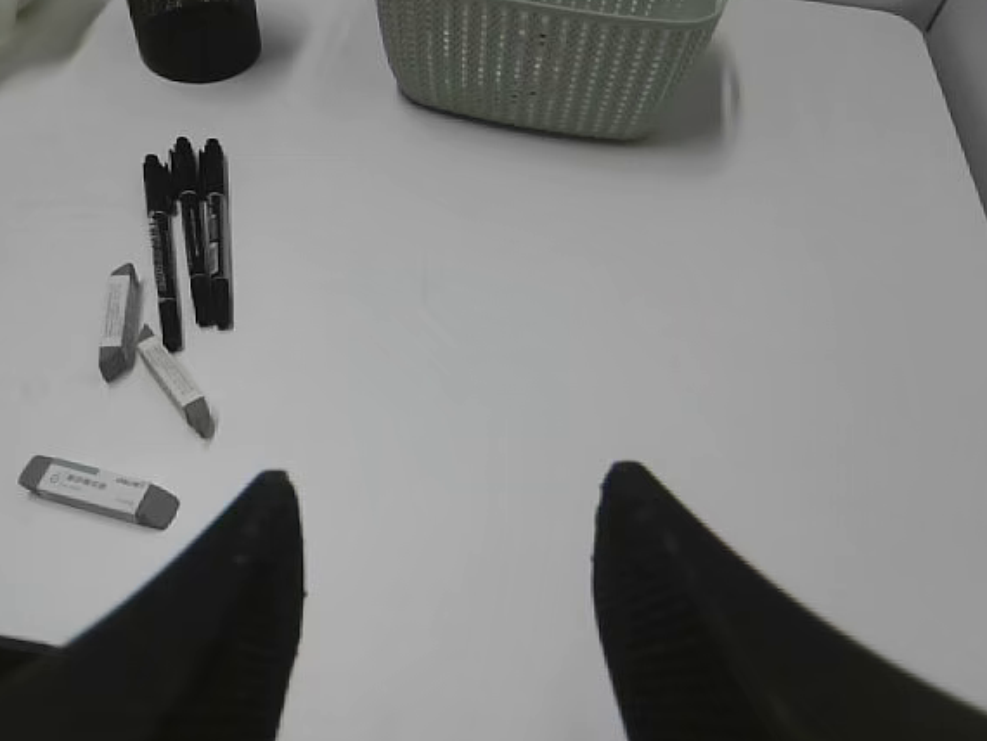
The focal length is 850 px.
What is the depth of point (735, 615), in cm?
8.1
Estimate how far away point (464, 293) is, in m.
0.44
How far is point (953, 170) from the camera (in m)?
0.52
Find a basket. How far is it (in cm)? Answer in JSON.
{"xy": [556, 52], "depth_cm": 46.7}
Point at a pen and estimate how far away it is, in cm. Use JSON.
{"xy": [156, 180], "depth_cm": 46.1}
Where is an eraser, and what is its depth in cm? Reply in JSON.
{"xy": [80, 485], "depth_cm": 35.1}
